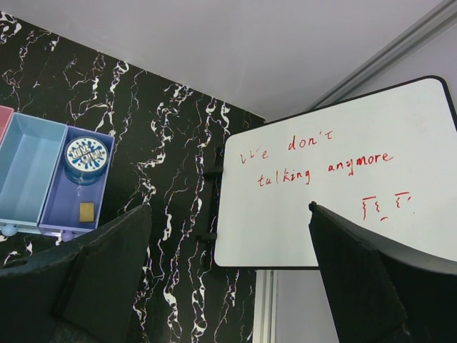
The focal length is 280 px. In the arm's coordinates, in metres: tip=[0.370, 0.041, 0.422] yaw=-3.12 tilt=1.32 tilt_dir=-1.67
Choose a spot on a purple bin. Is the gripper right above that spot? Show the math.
Purple bin: at (58, 206)
Where the gripper would land: (127, 273)
Offset right in the image: about -0.127 m
Offset up in the image: about 0.100 m
Image right, in the arm's axes = (cos(yaw), sin(yaw)) = (cos(-3.12), sin(-3.12)) = (-1.000, -0.022)
Image up, in the arm's axes = (-sin(yaw), cos(yaw)) = (0.022, -1.000)
Move = offset right * image right + offset up * image up = -0.127 * (-1.000, -0.022) + 0.100 * (0.022, -1.000) = (0.129, -0.097) m
Target = tip + move = (0.370, 0.041) + (0.129, -0.097) = (0.499, -0.056) m
Length of the move = sqrt(0.129^2 + (-0.097)^2) = 0.161 m
Lined up (within 0.02 m)? 0.161 >= 0.02, so no
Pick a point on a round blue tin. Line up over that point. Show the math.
Round blue tin: at (86, 153)
Where the gripper would land: (127, 273)
Offset right in the image: about -0.097 m
Offset up in the image: about 0.173 m
Image right, in the arm's axes = (cos(yaw), sin(yaw)) = (cos(-3.12), sin(-3.12)) = (-1.000, -0.022)
Image up, in the arm's axes = (-sin(yaw), cos(yaw)) = (0.022, -1.000)
Move = offset right * image right + offset up * image up = -0.097 * (-1.000, -0.022) + 0.173 * (0.022, -1.000) = (0.101, -0.171) m
Target = tip + move = (0.370, 0.041) + (0.101, -0.171) = (0.471, -0.130) m
Length of the move = sqrt(0.101^2 + (-0.171)^2) = 0.199 m
Lined up already (within 0.02 m)? 0.199 >= 0.02, so no
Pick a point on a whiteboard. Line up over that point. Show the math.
Whiteboard: at (384, 144)
Where the gripper would land: (127, 273)
Offset right in the image: about 0.324 m
Offset up in the image: about 0.179 m
Image right, in the arm's axes = (cos(yaw), sin(yaw)) = (cos(-3.12), sin(-3.12)) = (-1.000, -0.022)
Image up, in the arm's axes = (-sin(yaw), cos(yaw)) = (0.022, -1.000)
Move = offset right * image right + offset up * image up = 0.324 * (-1.000, -0.022) + 0.179 * (0.022, -1.000) = (-0.320, -0.186) m
Target = tip + move = (0.370, 0.041) + (-0.320, -0.186) = (0.050, -0.145) m
Length of the move = sqrt((-0.320)^2 + (-0.186)^2) = 0.370 m
Lined up already (within 0.02 m)? 0.370 >= 0.02, so no
